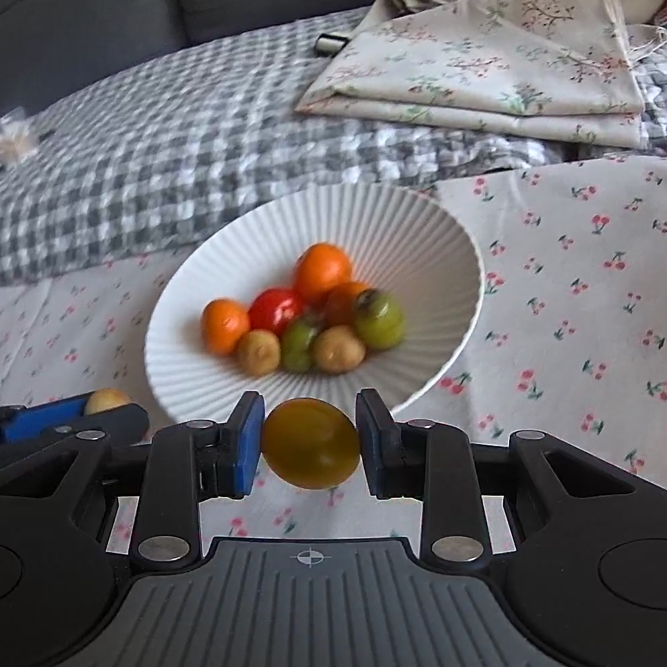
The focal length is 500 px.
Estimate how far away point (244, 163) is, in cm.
43.8
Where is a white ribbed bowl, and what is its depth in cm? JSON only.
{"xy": [406, 246], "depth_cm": 32.7}
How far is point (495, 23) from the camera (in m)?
0.452
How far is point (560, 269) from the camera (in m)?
0.294
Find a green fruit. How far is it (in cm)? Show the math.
Pixel: (376, 313)
Endpoints: (379, 290), (379, 350)
Size in pixels = 350 − 290 = 60 px
Physical size ≈ 3.3 cm
Depth = focal length × physical size ÷ size in pixels = 500 × 3.3 ÷ 60 = 27.5 cm
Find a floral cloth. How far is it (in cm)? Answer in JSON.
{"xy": [537, 58], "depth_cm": 40.9}
